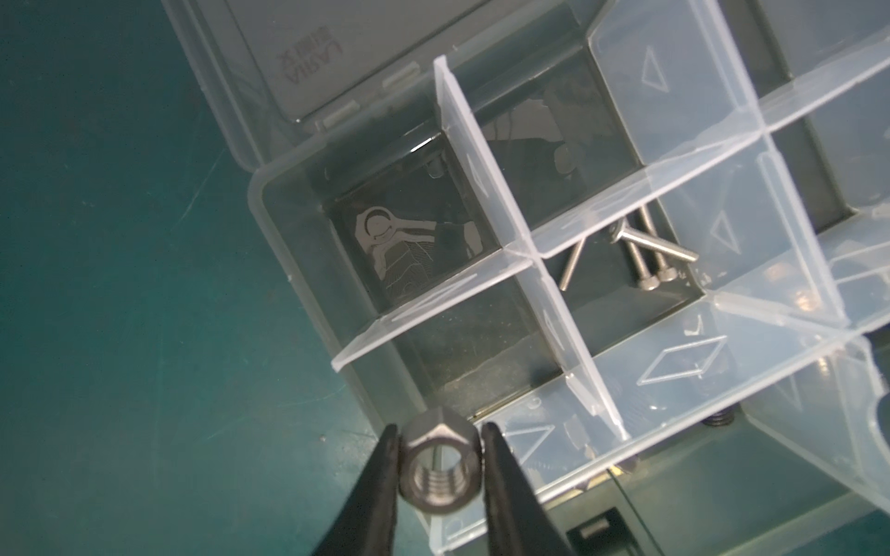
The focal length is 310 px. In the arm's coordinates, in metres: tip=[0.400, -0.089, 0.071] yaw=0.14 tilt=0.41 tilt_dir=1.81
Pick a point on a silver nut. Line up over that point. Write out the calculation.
Silver nut: pixel (441, 480)
Going straight down, the gripper lands at: (437, 449)
Error right in the image ≈ 0.002 m
Error up in the image ≈ -0.001 m
Image right, in the arm's axes = (cos(yaw), sin(yaw)) = (cos(0.14), sin(0.14)) = (0.990, 0.140)
Image up, in the arm's axes = (-sin(yaw), cos(yaw)) = (-0.140, 0.990)
Move = error right × image right + error up × image up = 0.002 × (0.990, 0.140) + (-0.001) × (-0.140, 0.990) = (0.002, -0.001) m
Goal = tip + move = (0.400, -0.089) + (0.002, -0.001) = (0.402, -0.090) m
Distance to move = √(0.002² + (-0.001)²) = 0.002 m
Already lined up (within 0.02 m)? 0.002 < 0.02, so yes
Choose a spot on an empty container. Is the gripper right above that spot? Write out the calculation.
Empty container: pixel (467, 367)
Going straight down, the gripper lands at: (437, 449)
Error right in the image ≈ 0.013 m
Error up in the image ≈ 0.003 m
Image right, in the arm's axes = (cos(yaw), sin(yaw)) = (cos(0.14), sin(0.14)) = (0.990, 0.140)
Image up, in the arm's axes = (-sin(yaw), cos(yaw)) = (-0.140, 0.990)
Move = error right × image right + error up × image up = 0.013 × (0.990, 0.140) + 0.003 × (-0.140, 0.990) = (0.012, 0.005) m
Goal = tip + move = (0.400, -0.089) + (0.012, 0.005) = (0.412, -0.084) m
Distance to move = √(0.012² + 0.005²) = 0.013 m
Lined up (within 0.02 m)? 0.013 < 0.02, so yes
